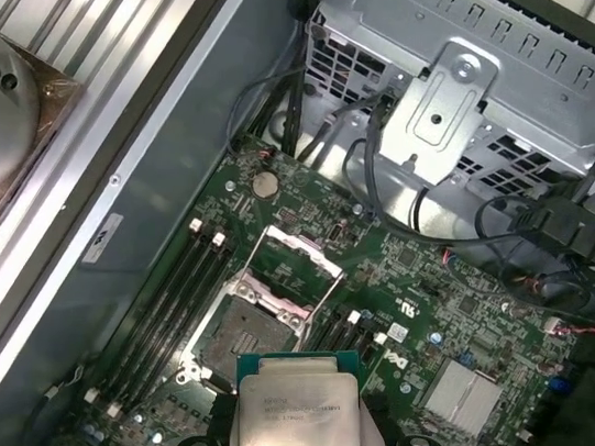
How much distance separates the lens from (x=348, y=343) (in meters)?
0.324

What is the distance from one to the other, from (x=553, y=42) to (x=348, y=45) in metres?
0.124

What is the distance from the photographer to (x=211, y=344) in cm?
32.4

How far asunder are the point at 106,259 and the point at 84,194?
67mm

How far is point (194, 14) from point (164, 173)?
8.8 centimetres

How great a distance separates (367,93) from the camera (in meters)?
0.325

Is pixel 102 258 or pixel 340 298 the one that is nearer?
pixel 102 258

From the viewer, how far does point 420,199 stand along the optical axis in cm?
34.7

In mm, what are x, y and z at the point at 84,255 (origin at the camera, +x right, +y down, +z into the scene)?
(-102, 15, 202)

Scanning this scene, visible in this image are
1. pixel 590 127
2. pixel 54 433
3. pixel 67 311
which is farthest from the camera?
pixel 54 433

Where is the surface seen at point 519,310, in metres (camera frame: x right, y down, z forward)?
(0.169, 0.067, 0.336)

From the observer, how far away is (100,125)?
14.51 inches

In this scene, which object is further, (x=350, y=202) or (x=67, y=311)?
(x=350, y=202)

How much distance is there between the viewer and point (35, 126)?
1.159ft

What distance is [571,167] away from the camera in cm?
27.2

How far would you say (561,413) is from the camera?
30.1 cm

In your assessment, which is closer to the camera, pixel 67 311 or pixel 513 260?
pixel 67 311

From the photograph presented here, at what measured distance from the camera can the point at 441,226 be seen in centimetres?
35.7

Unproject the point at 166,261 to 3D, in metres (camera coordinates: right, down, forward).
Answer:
(-0.101, 0.030, 0.333)

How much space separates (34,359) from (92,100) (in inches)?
9.14

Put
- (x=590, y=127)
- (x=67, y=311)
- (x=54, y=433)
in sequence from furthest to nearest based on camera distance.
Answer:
1. (x=54, y=433)
2. (x=590, y=127)
3. (x=67, y=311)

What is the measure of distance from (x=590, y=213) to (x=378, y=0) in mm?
183

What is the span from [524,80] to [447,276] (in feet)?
0.475
